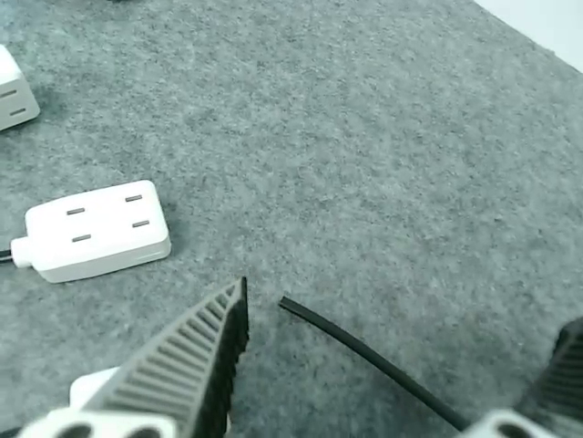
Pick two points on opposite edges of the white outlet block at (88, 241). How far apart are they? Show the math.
True size ≈ 3.4 cm
Edge pixels: (77, 193), (97, 274)
Apparent size = √((97 - 77)² + (274 - 193)²) = 83 px
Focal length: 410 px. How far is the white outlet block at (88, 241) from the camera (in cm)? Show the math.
Distance = focal length · true size / apparent size = 410 · 3.4 / 83 = 16.8 cm
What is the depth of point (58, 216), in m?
0.158
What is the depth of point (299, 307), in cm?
18.7
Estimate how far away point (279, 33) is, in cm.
27.6
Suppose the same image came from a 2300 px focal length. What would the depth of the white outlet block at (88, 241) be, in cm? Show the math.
Distance = focal length · true size / apparent size = 2300 · 3.4 / 83 = 94.2 cm
